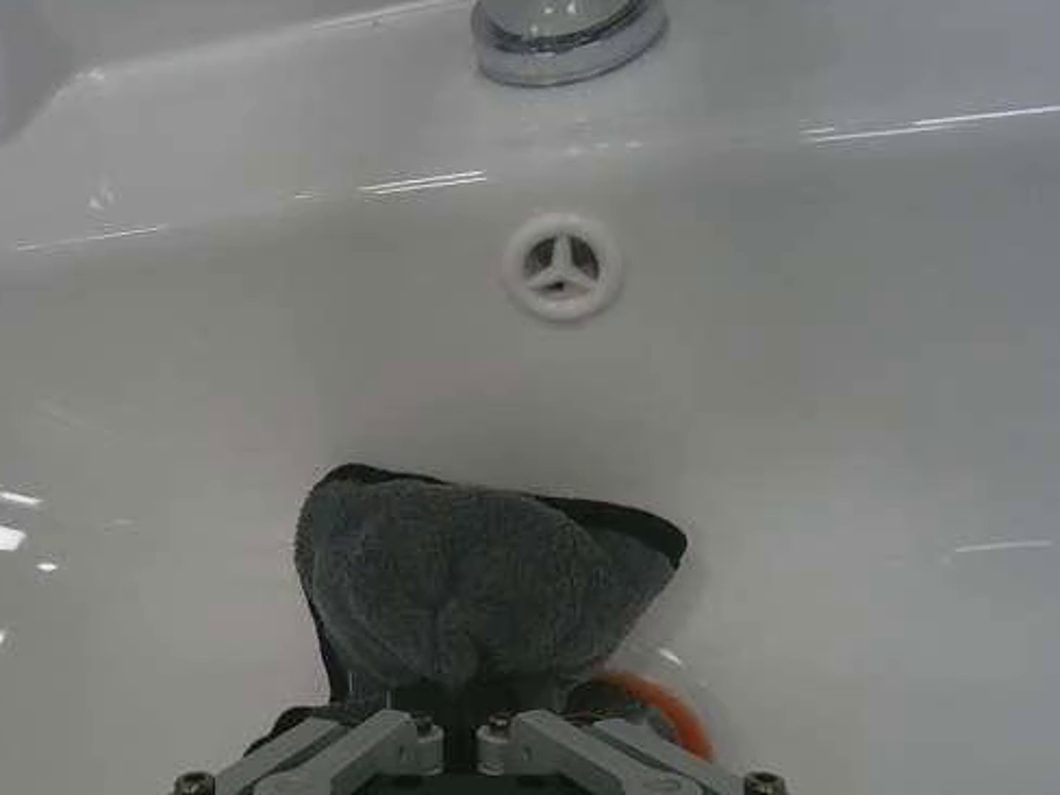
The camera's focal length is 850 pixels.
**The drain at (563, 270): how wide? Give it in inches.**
~1.1 in.

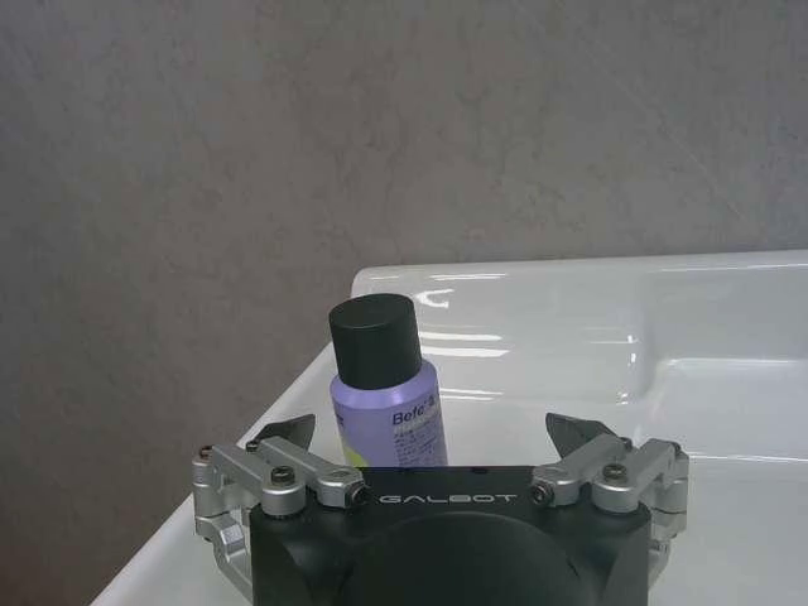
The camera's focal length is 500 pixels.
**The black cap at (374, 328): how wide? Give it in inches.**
~1.2 in.

